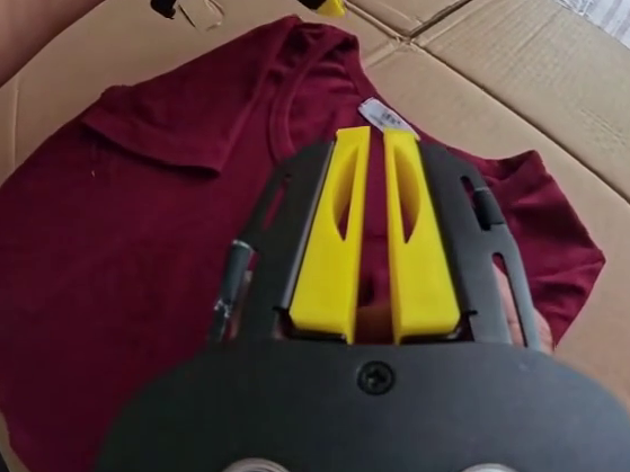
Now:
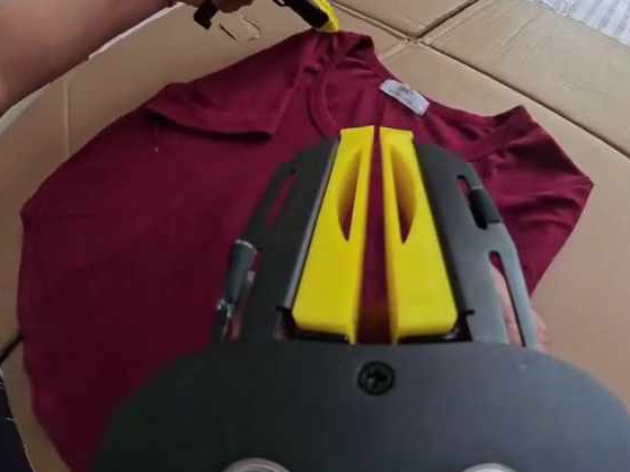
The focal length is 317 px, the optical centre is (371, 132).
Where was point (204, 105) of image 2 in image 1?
[146, 121]
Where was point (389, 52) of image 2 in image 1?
[376, 55]
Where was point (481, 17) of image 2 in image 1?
[489, 14]
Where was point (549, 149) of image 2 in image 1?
[562, 214]
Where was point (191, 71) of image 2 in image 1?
[139, 67]
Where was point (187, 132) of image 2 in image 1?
[127, 155]
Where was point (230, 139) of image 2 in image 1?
[172, 171]
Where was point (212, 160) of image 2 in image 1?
[151, 199]
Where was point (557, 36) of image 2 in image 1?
[576, 47]
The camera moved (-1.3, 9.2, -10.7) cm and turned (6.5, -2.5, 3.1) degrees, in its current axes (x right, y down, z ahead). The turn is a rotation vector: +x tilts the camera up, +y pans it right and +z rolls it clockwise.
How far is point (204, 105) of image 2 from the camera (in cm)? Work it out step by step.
In image 1: (146, 121)
Lens distortion: too large to triangulate
Depth ~ 50.9 cm
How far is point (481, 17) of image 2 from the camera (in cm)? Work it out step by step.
In image 1: (489, 14)
Lens distortion: too large to triangulate
Depth ~ 68.7 cm
